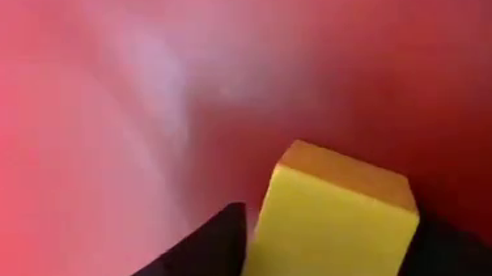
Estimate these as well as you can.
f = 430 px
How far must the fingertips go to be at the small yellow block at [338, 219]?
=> 23 mm.
